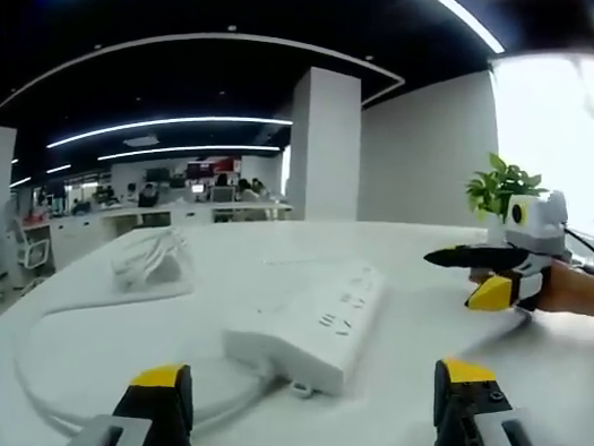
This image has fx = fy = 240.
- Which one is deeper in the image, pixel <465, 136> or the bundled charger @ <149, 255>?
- pixel <465, 136>
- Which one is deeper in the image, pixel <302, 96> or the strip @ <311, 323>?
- pixel <302, 96>
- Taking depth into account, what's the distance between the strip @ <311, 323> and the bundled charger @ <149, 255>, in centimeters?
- 22.9 cm
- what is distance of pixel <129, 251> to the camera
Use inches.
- 9.9 in
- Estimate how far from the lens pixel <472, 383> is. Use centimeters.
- 6.2 cm
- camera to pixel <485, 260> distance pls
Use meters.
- 0.226 m
